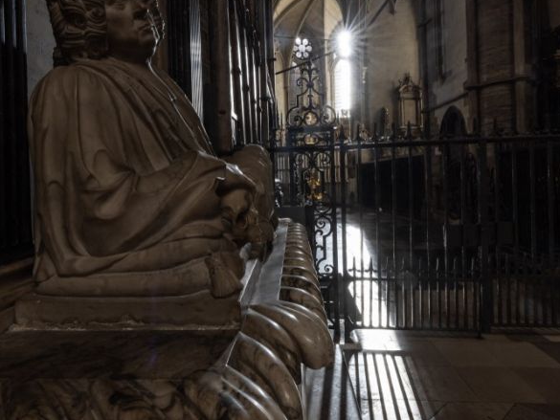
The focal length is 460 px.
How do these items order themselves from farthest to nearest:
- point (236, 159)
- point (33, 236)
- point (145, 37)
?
point (236, 159) → point (33, 236) → point (145, 37)

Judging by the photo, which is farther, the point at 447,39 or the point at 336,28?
the point at 336,28

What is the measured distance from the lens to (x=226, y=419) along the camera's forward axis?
0.84 metres

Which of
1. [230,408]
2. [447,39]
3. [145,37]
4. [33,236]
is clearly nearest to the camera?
[230,408]

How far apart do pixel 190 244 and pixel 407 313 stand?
3.76 m

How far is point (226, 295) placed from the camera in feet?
3.90

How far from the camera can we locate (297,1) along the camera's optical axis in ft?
87.2

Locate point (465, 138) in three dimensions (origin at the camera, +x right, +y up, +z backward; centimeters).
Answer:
(180, 70, -451)

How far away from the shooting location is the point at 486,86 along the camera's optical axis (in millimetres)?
9841

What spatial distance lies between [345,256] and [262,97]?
9.19 meters

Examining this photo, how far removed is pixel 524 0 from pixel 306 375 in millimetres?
9628

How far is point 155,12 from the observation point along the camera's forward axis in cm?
164

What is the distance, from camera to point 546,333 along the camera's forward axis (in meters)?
4.39

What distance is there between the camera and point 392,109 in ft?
59.0

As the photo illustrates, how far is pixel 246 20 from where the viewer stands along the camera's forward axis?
27.7ft

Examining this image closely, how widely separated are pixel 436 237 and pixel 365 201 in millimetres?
8435

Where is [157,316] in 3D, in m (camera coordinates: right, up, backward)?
(-0.32, -0.28, -1.20)

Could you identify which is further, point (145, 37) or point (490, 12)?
point (490, 12)

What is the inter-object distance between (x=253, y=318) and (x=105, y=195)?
51 cm

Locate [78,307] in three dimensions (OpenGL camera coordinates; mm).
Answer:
(-546, -263, -1227)

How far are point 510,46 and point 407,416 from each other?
892 centimetres

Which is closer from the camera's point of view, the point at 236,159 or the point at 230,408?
the point at 230,408

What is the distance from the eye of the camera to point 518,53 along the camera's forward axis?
9.24 meters
